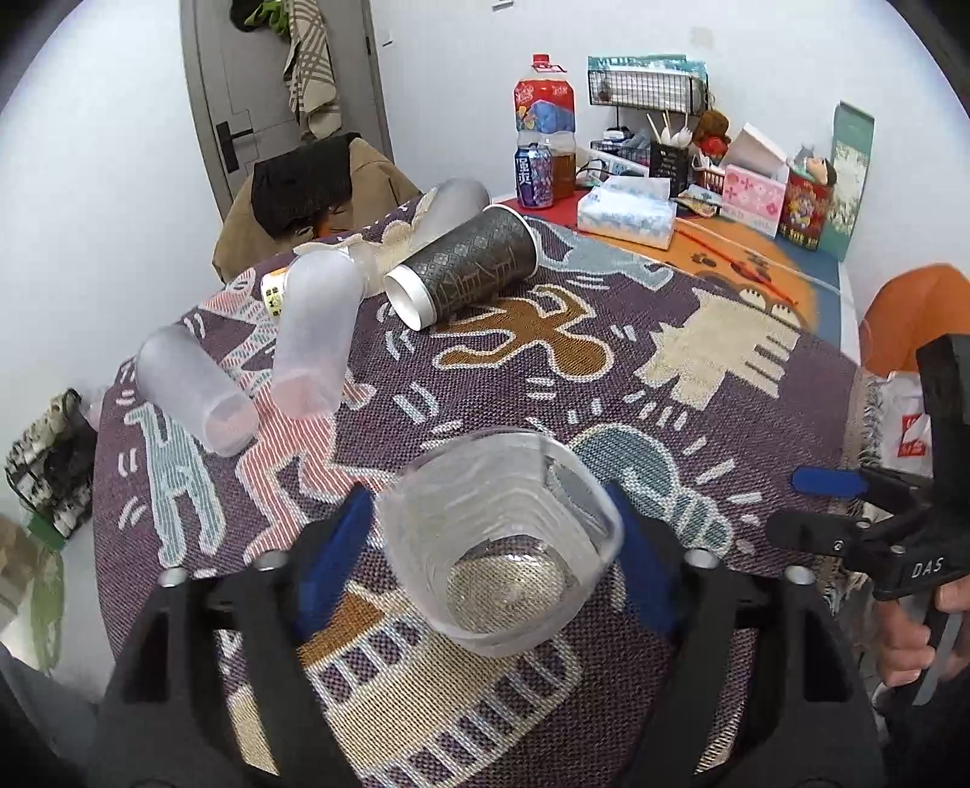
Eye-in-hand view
> Length of the straight line joining the dark paper cup at (490, 253) and the tissue box at (752, 198)?
A. 224.5 cm
B. 32.5 cm
C. 117.8 cm
D. 61.8 cm
D. 61.8 cm
> The dark paper cup at (490, 253) — how long is it?
A. 8.0 cm
B. 4.2 cm
C. 29.7 cm
D. 15.4 cm
D. 15.4 cm
> Between the tissue box at (752, 198) and the dark paper cup at (490, 253), what's closest to the camera?
A. the tissue box
B. the dark paper cup
B. the dark paper cup
